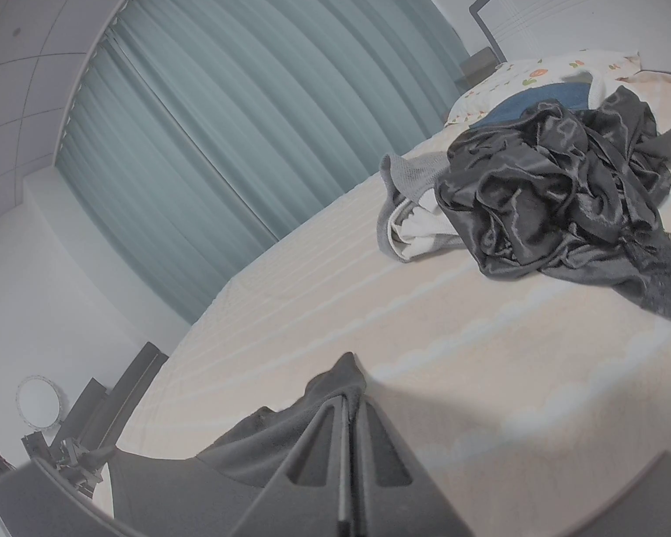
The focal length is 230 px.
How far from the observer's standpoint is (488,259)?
17.1 cm

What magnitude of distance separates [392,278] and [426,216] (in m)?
0.086

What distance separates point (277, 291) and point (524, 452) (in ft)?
1.738

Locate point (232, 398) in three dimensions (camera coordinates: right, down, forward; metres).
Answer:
(-0.159, 0.194, 0.296)

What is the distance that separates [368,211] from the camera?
57.1cm

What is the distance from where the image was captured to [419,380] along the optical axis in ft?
0.496

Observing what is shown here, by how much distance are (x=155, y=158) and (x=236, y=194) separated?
0.802 metres

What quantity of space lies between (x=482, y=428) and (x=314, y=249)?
0.566 m

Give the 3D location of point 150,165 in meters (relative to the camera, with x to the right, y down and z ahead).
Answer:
(-1.489, -0.846, 1.443)

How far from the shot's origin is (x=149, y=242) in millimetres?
1778

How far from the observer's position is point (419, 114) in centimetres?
117.9

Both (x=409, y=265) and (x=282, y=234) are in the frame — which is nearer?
(x=409, y=265)

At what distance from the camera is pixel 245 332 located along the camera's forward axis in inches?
18.58

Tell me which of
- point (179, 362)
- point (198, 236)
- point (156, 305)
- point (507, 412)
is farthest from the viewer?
point (156, 305)

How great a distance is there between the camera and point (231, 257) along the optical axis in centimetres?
178.8

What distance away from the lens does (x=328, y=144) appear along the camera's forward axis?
131.7 cm

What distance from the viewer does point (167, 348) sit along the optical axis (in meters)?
1.976

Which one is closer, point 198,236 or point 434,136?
point 434,136

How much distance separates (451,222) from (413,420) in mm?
177

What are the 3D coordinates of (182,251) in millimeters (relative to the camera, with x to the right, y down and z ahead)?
(-1363, -165, 1807)

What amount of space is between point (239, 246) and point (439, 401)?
1821 millimetres

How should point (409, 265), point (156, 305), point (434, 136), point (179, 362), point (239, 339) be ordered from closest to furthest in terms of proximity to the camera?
point (409, 265) → point (239, 339) → point (179, 362) → point (434, 136) → point (156, 305)

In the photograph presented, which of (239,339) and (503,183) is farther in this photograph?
(239,339)
